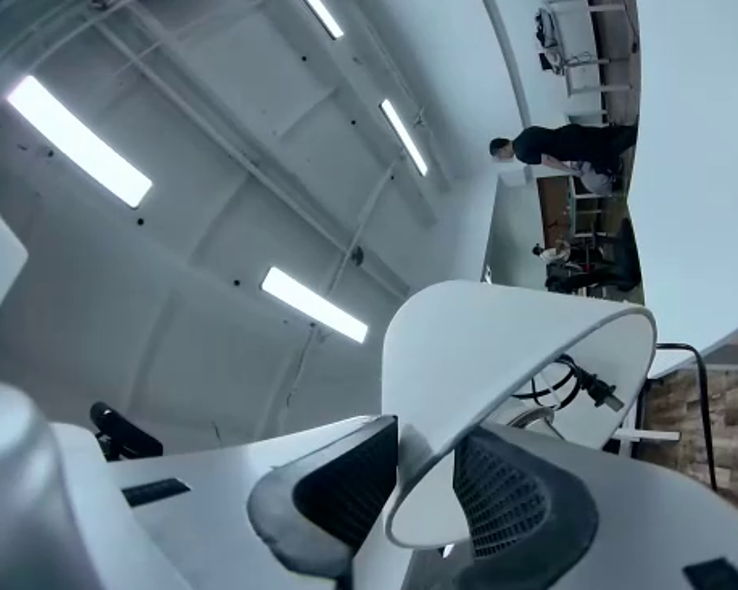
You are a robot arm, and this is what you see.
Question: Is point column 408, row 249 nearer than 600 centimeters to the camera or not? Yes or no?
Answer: Yes

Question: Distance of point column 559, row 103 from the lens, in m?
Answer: 2.565 meters

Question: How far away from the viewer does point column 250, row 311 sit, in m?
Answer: 2.605 meters

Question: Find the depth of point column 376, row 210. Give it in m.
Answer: 3.671 meters

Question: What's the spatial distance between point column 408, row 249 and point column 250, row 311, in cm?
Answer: 282.6 centimeters

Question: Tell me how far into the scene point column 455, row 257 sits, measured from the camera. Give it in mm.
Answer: 3906 millimeters

